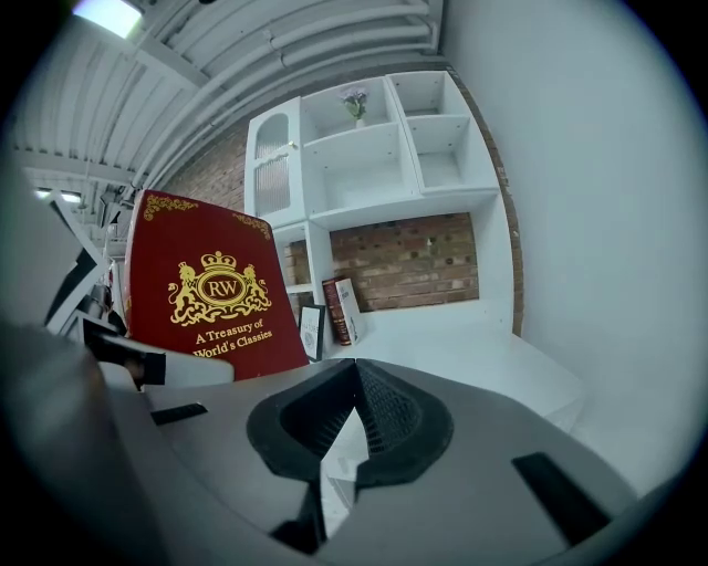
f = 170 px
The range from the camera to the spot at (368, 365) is 9.3 centimetres.
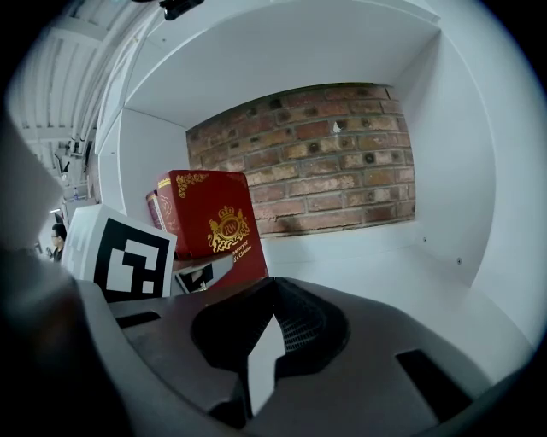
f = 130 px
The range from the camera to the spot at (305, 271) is 34.4 centimetres.
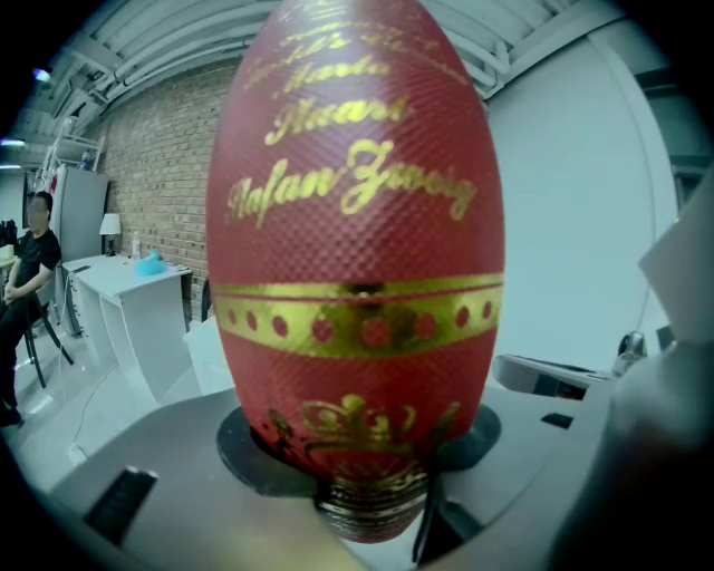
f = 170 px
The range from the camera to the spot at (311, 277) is 4.4 centimetres.
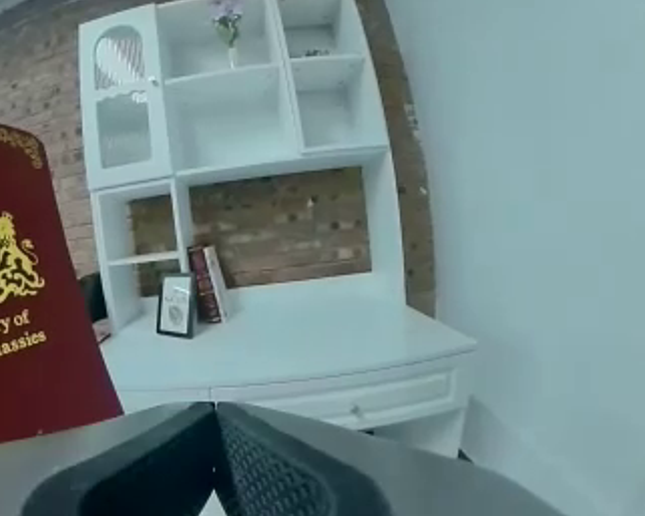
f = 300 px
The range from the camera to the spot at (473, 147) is 107.2 centimetres.
